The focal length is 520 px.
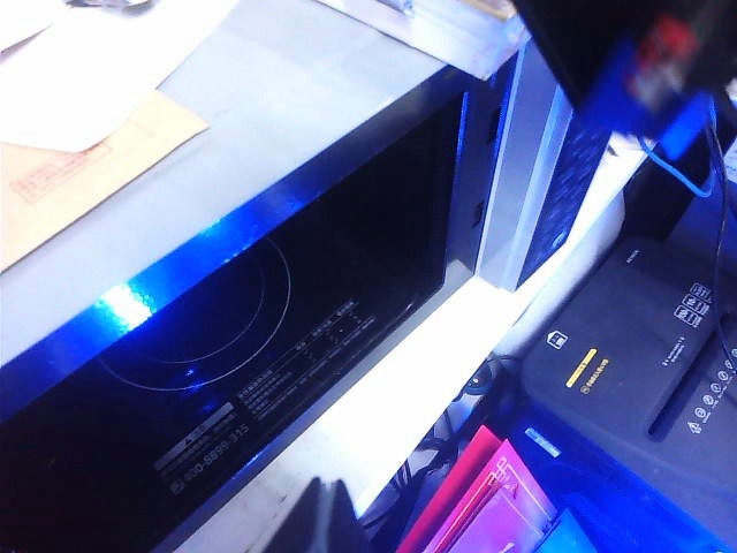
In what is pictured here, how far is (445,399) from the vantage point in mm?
423

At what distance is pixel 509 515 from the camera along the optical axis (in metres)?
0.641

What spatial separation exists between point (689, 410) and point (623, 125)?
24.54 inches

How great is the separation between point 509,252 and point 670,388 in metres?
0.395

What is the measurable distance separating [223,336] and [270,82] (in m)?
0.233

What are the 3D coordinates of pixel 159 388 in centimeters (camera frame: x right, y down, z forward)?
(-15.8, 8.0, 37.9)

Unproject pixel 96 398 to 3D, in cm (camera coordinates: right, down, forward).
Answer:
(-20.0, 8.5, 37.3)

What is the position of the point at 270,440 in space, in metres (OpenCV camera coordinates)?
(-0.074, 0.111, 0.357)

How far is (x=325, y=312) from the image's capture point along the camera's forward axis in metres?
0.408

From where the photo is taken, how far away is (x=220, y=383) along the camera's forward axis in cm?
38.1

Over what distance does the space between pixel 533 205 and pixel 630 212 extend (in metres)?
0.548

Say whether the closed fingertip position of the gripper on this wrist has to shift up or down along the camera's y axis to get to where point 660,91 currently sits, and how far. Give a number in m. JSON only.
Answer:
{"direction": "up", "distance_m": 0.080}

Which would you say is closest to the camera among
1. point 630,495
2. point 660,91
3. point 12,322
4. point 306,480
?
point 660,91

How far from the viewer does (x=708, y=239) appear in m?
0.731

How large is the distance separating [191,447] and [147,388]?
0.058m

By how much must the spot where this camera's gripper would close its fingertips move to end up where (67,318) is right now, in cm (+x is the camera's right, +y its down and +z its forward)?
(-8.8, -2.5, 6.9)

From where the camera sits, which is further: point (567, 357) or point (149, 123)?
point (567, 357)

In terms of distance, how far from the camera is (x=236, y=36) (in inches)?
9.47

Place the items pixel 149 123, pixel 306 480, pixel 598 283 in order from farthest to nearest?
pixel 598 283
pixel 306 480
pixel 149 123

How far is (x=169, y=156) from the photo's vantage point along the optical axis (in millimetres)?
200

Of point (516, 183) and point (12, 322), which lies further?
point (516, 183)

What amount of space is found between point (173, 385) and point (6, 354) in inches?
9.21

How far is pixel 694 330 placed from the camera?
0.692 meters

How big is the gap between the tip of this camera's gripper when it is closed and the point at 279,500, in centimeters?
31.5

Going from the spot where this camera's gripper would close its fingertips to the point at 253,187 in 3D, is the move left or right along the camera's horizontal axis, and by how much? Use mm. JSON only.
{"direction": "left", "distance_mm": 36}

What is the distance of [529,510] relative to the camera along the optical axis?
671 millimetres

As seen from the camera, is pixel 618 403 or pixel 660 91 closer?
pixel 660 91
